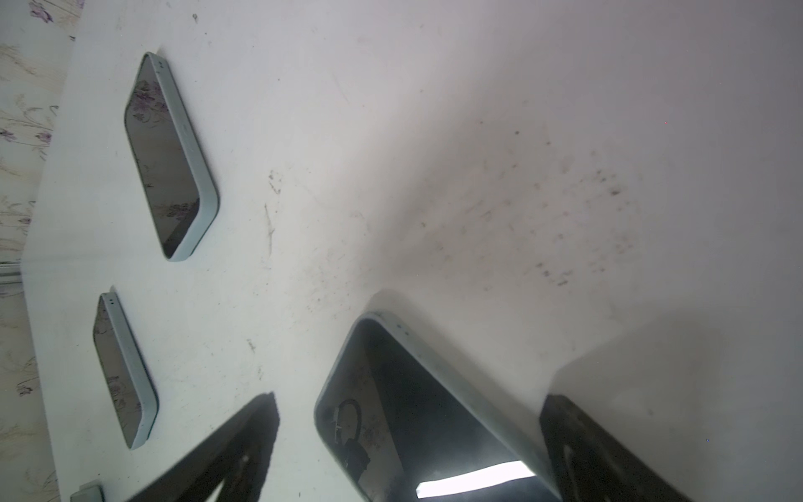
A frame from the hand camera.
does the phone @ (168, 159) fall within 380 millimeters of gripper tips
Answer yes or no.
Yes.

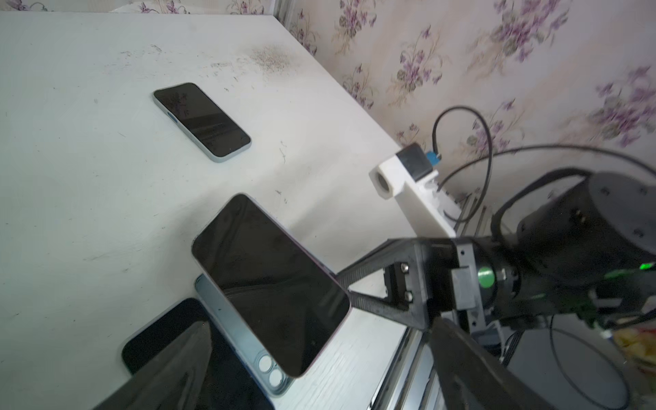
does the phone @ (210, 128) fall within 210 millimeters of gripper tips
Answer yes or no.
No.

